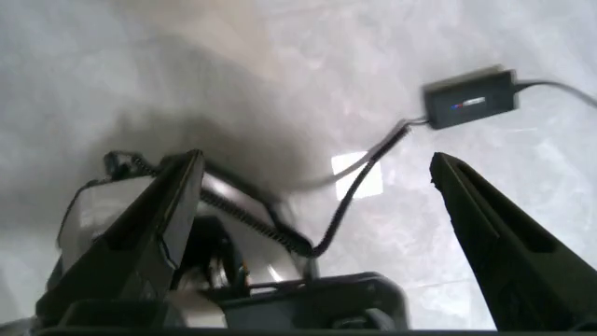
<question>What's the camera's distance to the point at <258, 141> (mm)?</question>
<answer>Close to 777 millimetres.</answer>
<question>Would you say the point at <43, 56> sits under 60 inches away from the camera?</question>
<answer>yes</answer>
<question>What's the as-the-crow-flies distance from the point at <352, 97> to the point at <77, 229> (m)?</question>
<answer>That's roughly 0.633 metres.</answer>
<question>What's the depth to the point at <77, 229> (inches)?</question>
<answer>Its depth is about 22.1 inches.</answer>
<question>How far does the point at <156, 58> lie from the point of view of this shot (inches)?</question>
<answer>Approximately 28.7 inches.</answer>
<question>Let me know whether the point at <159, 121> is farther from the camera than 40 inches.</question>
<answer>no</answer>
